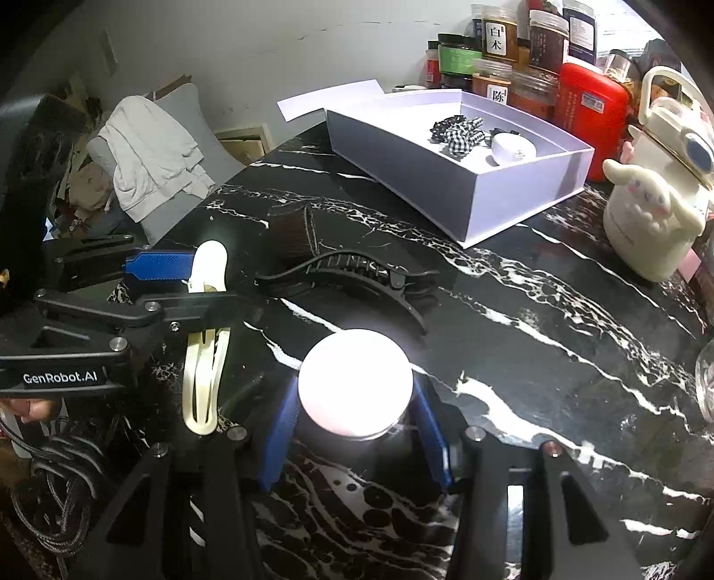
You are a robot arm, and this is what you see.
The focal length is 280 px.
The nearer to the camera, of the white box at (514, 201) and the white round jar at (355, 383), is the white round jar.
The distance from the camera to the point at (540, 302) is 148 millimeters.
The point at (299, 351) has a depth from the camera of 152 millimeters.
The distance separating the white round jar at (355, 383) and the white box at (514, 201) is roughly 174 millimeters.
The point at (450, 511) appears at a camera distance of 94 millimeters.
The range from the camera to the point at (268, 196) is 255 millimeters.
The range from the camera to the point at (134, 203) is 570 millimeters.
